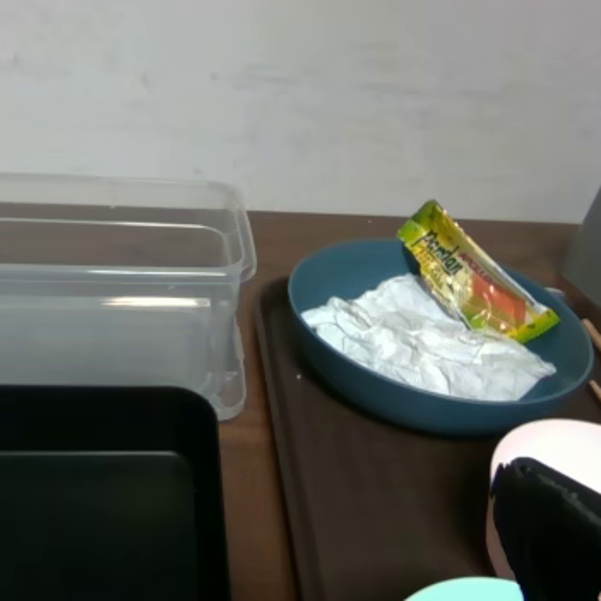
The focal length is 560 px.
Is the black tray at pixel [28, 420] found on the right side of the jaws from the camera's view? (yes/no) no
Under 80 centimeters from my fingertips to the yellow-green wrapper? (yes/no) yes
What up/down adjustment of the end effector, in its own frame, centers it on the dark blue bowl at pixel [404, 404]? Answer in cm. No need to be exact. down 13 centimeters
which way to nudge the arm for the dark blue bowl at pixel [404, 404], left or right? right
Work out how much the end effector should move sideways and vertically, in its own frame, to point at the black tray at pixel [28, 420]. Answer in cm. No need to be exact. left 11 centimeters, down 12 centimeters
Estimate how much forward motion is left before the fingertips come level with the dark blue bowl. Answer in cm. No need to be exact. about 19 centimeters
